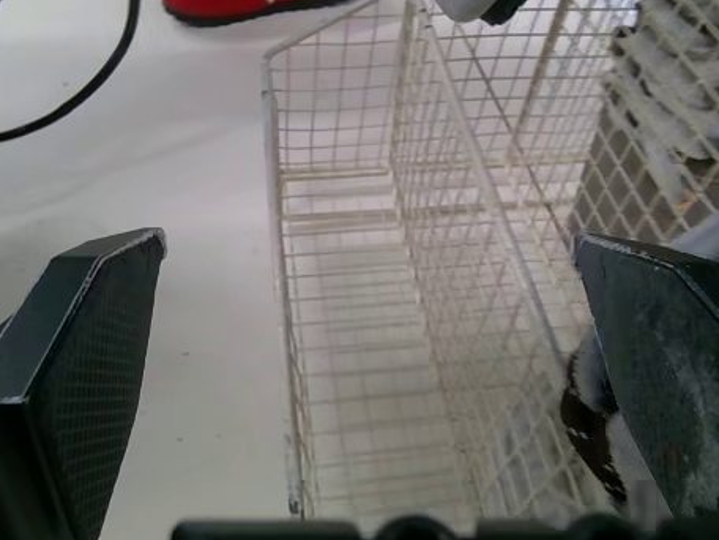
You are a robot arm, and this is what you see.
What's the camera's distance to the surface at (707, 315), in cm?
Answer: 7.3 cm
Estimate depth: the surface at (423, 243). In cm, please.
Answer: 30.9 cm
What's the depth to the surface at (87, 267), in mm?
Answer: 73 mm
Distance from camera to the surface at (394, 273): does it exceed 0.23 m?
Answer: yes
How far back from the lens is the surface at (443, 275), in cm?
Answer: 29.5 cm
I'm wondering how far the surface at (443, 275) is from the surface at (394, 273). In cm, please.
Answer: 2.4 cm
